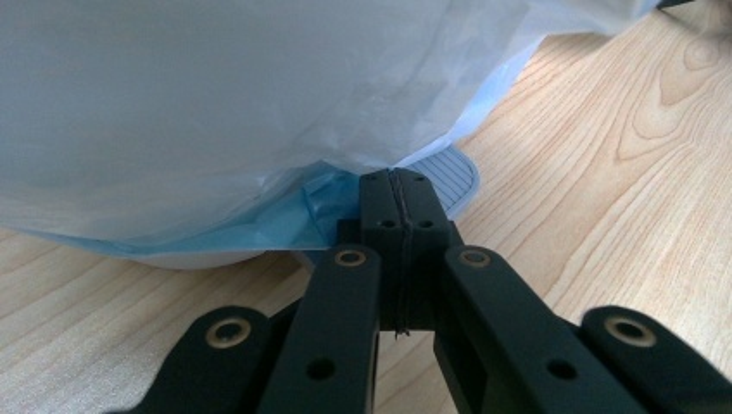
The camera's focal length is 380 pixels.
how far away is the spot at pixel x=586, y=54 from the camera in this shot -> About 0.239 m
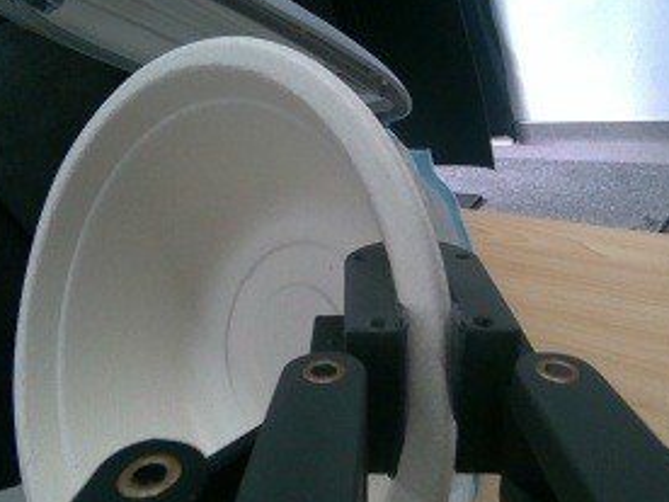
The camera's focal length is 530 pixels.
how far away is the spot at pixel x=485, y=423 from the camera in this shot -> About 0.077 m
